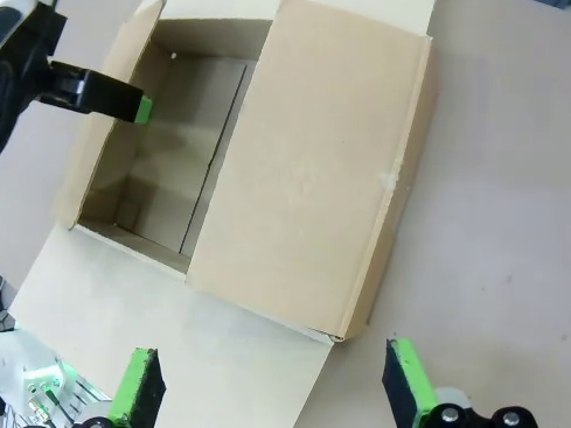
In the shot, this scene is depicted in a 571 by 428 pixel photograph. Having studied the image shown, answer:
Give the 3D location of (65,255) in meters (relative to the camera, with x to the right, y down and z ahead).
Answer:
(-0.236, 0.044, 0.414)

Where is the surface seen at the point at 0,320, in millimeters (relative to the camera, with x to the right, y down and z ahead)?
(-1496, 551, 1832)

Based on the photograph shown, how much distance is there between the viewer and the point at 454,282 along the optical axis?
0.366 meters

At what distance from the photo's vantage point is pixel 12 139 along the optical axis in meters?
0.676

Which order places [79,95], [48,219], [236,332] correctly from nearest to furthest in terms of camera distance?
[79,95] → [236,332] → [48,219]

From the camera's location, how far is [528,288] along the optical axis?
0.339 m

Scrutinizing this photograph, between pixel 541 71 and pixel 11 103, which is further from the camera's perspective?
pixel 541 71

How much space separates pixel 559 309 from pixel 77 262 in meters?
0.476

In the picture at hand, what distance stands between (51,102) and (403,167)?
267 mm

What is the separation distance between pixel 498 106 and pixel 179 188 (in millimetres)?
364

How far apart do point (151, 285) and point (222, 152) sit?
0.184 m

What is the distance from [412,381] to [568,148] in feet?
1.141

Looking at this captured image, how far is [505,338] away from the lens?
1.114 ft

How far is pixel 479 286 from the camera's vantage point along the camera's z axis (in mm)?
357

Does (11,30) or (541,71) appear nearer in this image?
(11,30)

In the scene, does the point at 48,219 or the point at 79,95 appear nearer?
the point at 79,95

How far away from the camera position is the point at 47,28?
0.241 meters

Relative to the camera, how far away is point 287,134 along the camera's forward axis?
0.303m

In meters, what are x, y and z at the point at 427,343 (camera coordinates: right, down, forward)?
(0.133, 0.118, 0.366)

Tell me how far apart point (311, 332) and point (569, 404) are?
26.0 centimetres

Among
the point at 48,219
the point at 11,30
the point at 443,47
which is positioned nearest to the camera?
the point at 11,30

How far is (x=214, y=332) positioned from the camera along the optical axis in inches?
12.98

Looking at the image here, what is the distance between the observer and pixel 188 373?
0.319 metres
